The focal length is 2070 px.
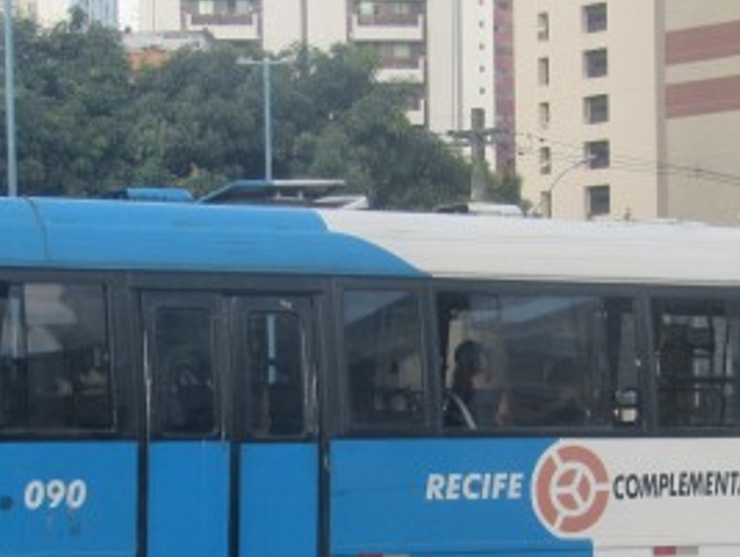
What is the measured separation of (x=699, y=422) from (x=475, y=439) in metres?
1.58

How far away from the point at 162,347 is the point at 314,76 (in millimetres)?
45805

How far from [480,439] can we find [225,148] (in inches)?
1656

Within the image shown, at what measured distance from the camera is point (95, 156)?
45.7 meters

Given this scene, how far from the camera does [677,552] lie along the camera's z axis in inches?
473

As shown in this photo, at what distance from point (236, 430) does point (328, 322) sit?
0.81 metres

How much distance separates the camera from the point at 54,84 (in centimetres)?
4732

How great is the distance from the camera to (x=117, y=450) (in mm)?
10509

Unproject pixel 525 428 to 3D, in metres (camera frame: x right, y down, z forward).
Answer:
(0.88, 0.85, 11.66)

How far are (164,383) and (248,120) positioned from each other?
1693 inches

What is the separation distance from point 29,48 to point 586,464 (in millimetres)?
37218

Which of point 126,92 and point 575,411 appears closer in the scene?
point 575,411

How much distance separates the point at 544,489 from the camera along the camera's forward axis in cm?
1163

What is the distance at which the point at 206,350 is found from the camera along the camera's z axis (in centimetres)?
1087

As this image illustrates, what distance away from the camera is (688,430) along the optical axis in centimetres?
1219

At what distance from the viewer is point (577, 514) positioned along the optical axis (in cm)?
1171

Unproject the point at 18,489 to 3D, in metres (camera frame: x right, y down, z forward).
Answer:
(-1.73, 1.04, 10.23)

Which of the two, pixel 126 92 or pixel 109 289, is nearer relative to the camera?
pixel 109 289

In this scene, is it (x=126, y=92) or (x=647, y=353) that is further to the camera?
(x=126, y=92)

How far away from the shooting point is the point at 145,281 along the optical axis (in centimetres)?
1076

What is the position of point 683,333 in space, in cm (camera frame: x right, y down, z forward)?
(187, 33, 1225)
